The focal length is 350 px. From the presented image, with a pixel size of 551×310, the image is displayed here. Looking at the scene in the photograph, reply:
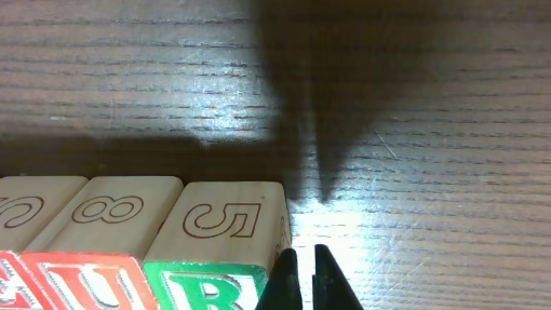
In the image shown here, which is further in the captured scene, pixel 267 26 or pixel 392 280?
pixel 392 280

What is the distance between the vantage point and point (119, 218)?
0.306 feet

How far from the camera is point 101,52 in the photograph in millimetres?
88

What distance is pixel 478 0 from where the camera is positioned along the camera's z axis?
0.07m

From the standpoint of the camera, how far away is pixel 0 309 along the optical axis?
10.1cm

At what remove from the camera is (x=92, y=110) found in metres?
0.10

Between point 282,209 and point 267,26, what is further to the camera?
point 282,209

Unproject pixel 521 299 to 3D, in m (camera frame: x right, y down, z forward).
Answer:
(0.085, 0.050, 0.117)

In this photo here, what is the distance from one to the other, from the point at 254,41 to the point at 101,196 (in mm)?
62

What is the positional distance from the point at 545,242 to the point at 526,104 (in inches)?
1.95

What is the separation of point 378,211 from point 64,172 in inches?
3.84

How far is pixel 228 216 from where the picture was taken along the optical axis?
0.09m

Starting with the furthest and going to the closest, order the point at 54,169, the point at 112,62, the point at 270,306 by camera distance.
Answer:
the point at 54,169
the point at 112,62
the point at 270,306

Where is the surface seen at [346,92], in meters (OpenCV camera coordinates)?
(0.017, -0.015, 0.085)

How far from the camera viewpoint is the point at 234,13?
0.08 m

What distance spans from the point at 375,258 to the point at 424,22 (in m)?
0.08

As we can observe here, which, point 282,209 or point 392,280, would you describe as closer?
point 282,209

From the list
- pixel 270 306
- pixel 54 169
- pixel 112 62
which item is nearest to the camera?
pixel 270 306

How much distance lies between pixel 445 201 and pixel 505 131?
26 millimetres

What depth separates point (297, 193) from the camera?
104 mm

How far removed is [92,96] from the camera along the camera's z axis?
9.6 centimetres

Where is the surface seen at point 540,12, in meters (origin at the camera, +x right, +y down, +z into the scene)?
(0.056, -0.030, 0.069)

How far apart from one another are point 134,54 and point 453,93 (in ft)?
0.26
